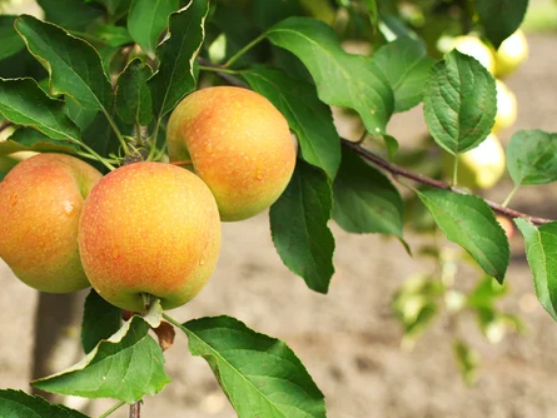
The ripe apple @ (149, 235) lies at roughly 0.558 metres from the camera.
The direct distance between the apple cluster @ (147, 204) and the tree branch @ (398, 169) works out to 0.185 metres.
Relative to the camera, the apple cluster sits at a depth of 0.558 metres.
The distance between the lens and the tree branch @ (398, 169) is 0.681 metres.
